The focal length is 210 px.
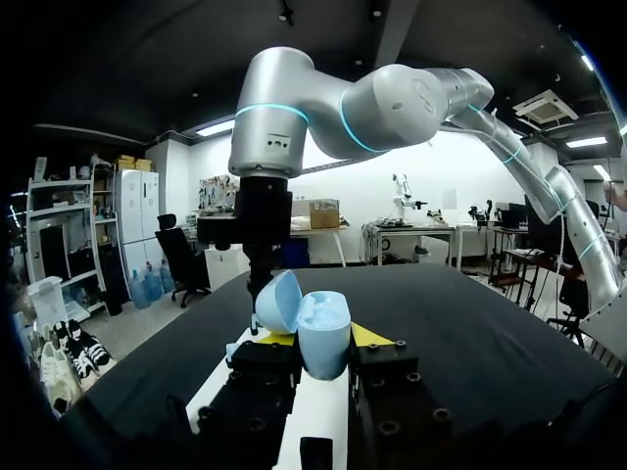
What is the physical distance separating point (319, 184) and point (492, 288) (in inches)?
111.24

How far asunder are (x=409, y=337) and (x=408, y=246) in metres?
2.945

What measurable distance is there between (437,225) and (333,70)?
2.669m

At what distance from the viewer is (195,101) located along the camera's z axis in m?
2.375

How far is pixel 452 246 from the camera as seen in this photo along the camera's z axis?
221.2 centimetres

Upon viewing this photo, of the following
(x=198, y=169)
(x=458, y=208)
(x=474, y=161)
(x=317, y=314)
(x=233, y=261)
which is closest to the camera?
(x=317, y=314)

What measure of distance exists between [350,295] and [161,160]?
3.925m

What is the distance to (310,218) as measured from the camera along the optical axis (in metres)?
2.417

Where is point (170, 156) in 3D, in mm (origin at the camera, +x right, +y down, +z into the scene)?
(-2732, -1578, 2571)

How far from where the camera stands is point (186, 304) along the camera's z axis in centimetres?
201.1

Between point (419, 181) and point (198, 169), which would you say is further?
point (198, 169)

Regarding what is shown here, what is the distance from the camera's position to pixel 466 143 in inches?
105.15

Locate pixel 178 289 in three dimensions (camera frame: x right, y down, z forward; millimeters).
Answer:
(-1969, 564, 2175)

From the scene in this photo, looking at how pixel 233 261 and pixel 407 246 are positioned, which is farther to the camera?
pixel 407 246

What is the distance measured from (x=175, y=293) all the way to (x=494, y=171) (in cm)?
543.5

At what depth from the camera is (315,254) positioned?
3.164 meters

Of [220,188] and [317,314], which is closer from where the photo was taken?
[317,314]

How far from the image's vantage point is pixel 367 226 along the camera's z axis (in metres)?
2.593

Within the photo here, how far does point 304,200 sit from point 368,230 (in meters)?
1.044

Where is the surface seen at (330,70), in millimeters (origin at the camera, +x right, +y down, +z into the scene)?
(41, -2626, 2237)

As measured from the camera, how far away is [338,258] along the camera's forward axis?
3.168 m

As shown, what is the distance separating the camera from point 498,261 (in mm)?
2436

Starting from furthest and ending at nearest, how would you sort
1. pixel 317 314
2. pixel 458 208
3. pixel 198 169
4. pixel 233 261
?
pixel 198 169, pixel 458 208, pixel 233 261, pixel 317 314
